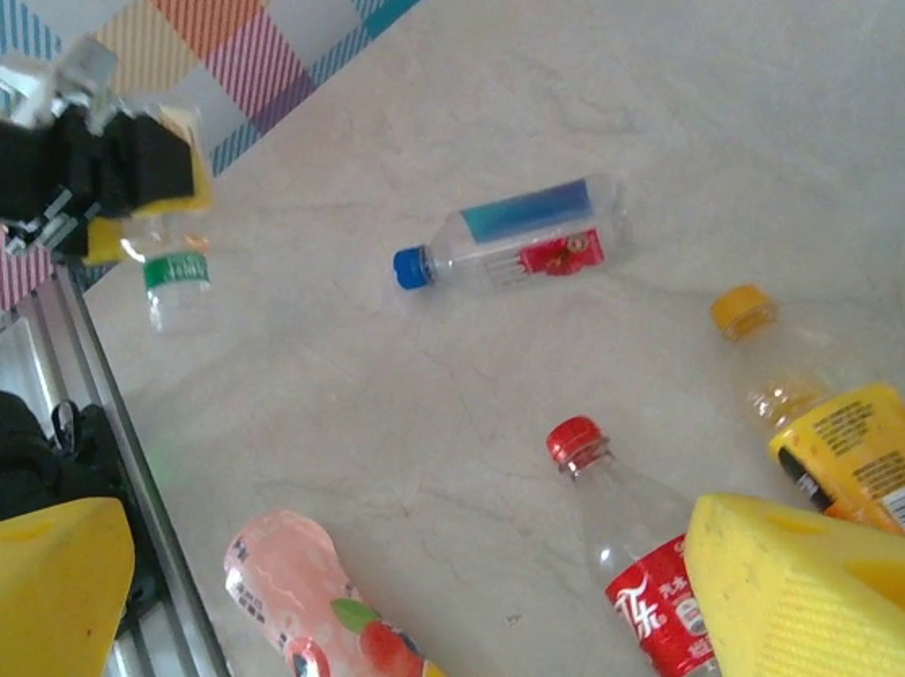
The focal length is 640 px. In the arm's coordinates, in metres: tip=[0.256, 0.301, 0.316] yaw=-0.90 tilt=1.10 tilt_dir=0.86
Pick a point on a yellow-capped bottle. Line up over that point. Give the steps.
Yellow-capped bottle: at (847, 440)
Going straight down, the gripper lands at: (616, 668)
Offset right in the picture ≈ 0.122 m
Offset up in the picture ≈ 0.080 m
Picture right, in the arm's axes = (cos(yaw), sin(yaw)) = (cos(-0.90), sin(-0.90)) = (0.622, -0.783)
Picture up, in the arm's axes = (-sin(yaw), cos(yaw)) = (0.783, 0.622)
Move = offset right × picture right + offset up × picture up = 0.122 × (0.622, -0.783) + 0.080 × (0.783, 0.622) = (0.139, -0.046) m
Goal = tip + move = (0.256, 0.301) + (0.139, -0.046) = (0.395, 0.255) m
Distance to move = √(0.139² + (-0.046)²) = 0.146 m
Already lined up (within 0.02 m)? 0.146 ≥ 0.02, so no
